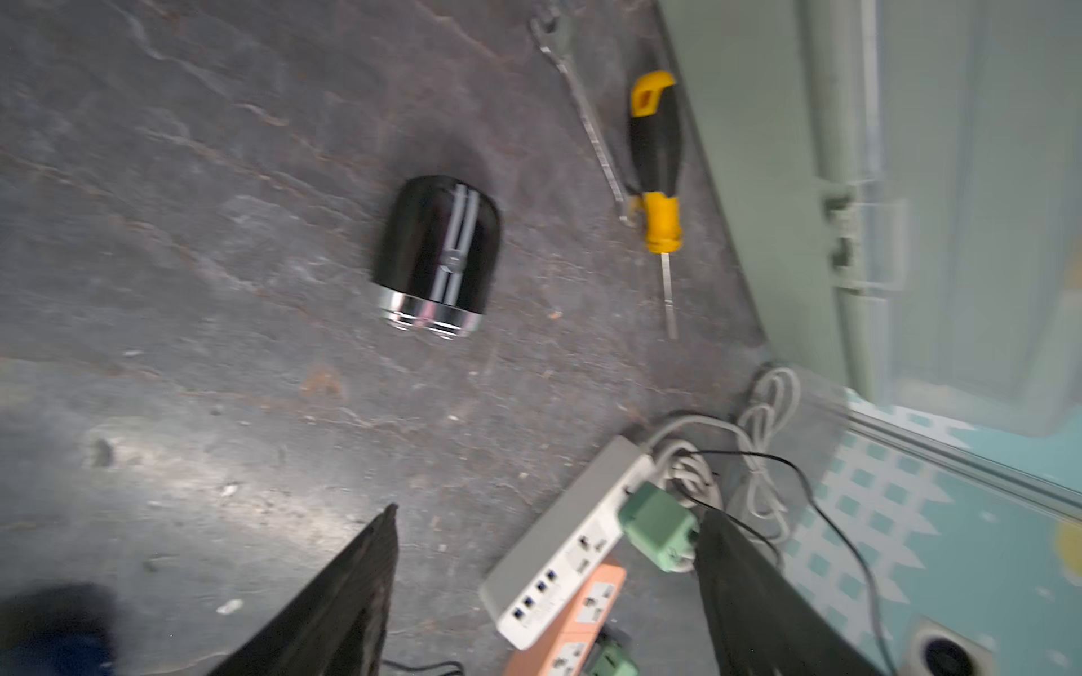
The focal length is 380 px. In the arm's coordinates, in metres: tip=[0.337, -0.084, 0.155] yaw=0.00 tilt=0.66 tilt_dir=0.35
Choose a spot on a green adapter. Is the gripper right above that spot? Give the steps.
Green adapter: at (660, 529)
Spot straight below the gripper: (394, 373)
Error right in the image ≈ 0.155 m
Error up in the image ≈ -0.130 m
Image right, in the arm's axes = (cos(yaw), sin(yaw)) = (cos(0.00), sin(0.00)) = (1.000, 0.000)
Image up, in the arm's axes = (-sin(yaw), cos(yaw)) = (0.000, 1.000)
Move = error right * image right + error up * image up = 0.155 * (1.000, 0.000) + (-0.130) * (0.000, 1.000) = (0.155, -0.130) m
New position = tip + move = (0.337, -0.084) + (0.155, -0.130) = (0.492, -0.214) m
Length of the move = sqrt(0.155^2 + (-0.130)^2) = 0.202 m
Lined up (within 0.02 m)? 0.202 >= 0.02, so no
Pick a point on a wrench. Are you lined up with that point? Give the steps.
Wrench: at (579, 98)
Spot straight below the gripper: (394, 373)
Error right in the image ≈ 0.119 m
Error up in the image ≈ 0.139 m
Image right, in the arm's axes = (cos(yaw), sin(yaw)) = (cos(0.00), sin(0.00)) = (1.000, 0.000)
Image up, in the arm's axes = (-sin(yaw), cos(yaw)) = (0.000, 1.000)
Move = error right * image right + error up * image up = 0.119 * (1.000, 0.000) + 0.139 * (0.000, 1.000) = (0.119, 0.139) m
New position = tip + move = (0.337, -0.084) + (0.119, 0.139) = (0.456, 0.055) m
Length of the move = sqrt(0.119^2 + 0.139^2) = 0.183 m
Lined up (within 0.02 m)? 0.183 >= 0.02, so no
